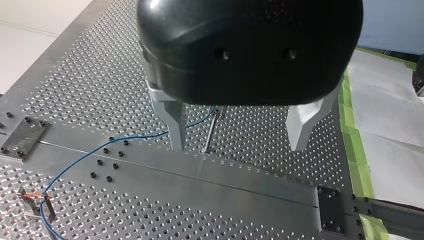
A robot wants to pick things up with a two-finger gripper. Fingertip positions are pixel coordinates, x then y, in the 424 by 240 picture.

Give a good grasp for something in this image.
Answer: [[26, 222], [48, 189]]

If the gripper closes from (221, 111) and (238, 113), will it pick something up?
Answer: No

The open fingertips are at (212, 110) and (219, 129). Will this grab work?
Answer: Yes

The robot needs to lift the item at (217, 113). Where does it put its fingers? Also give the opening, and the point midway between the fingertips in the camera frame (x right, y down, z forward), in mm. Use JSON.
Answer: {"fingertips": [[207, 116], [224, 121]], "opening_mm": 34, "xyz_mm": [1, -20, 591]}

